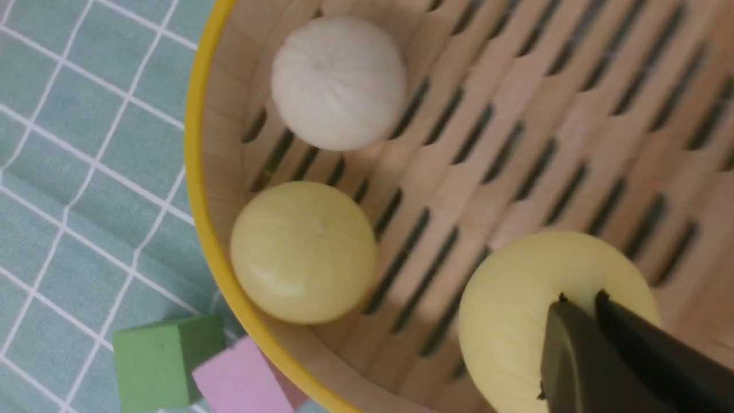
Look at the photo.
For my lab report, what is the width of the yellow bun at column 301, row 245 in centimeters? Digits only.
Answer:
5.2
